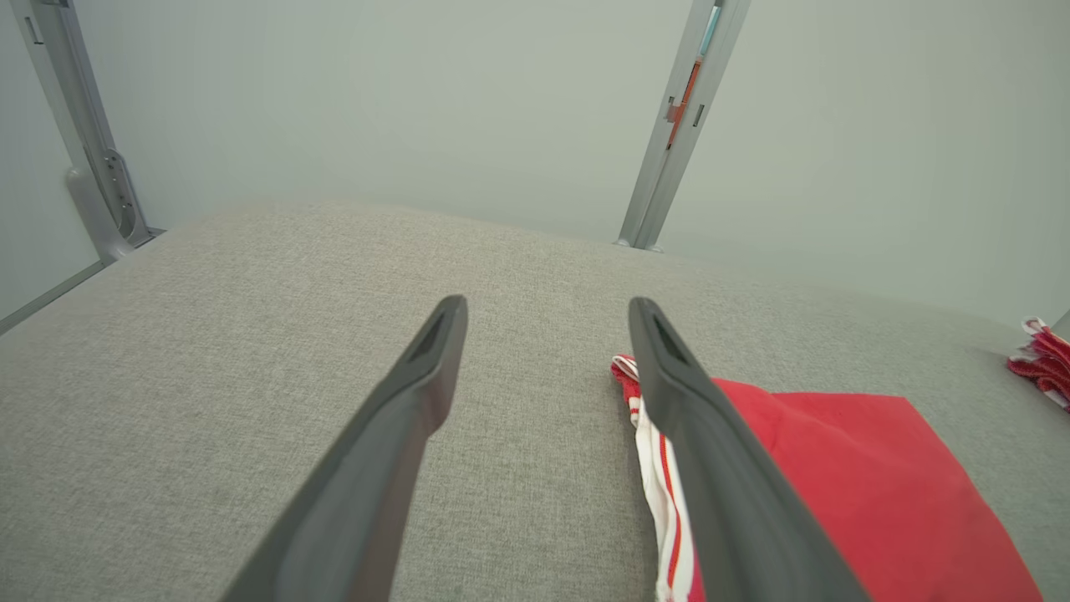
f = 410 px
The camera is 20.8 centimeters above the table.
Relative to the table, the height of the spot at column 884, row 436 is 2.5 centimeters.
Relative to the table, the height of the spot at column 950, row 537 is 3.2 centimeters.
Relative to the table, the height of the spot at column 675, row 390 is 15.0 centimeters.
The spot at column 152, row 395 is 0.0 centimeters above the table.
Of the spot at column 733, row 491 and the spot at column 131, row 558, the spot at column 733, row 491 is higher.
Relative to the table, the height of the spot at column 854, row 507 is 2.8 centimeters.
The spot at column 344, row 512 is 14.4 centimeters above the table.
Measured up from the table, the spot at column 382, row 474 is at 14.3 centimeters.
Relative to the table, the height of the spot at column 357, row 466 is 14.5 centimeters.
